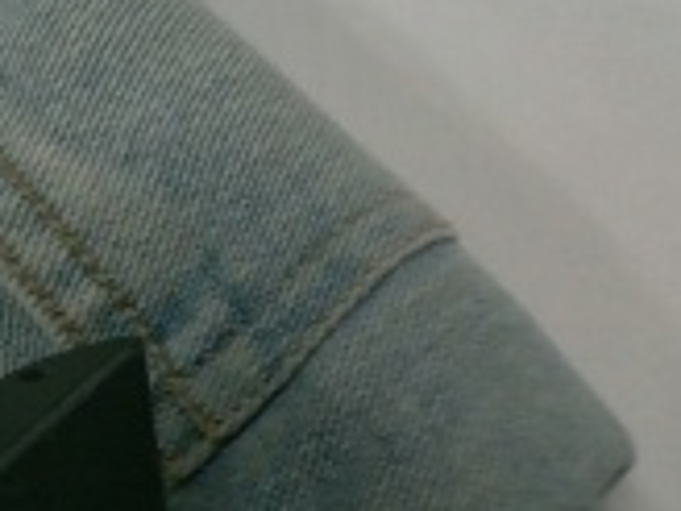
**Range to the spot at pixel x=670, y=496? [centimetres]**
11.5 centimetres.

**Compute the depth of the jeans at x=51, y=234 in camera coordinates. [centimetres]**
9.4 centimetres.

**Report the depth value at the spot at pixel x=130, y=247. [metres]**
0.093 metres.

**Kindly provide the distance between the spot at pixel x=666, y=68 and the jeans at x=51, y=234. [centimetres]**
9.3 centimetres.

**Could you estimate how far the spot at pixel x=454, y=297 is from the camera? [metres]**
0.091 metres.

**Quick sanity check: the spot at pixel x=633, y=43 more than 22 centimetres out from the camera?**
No.

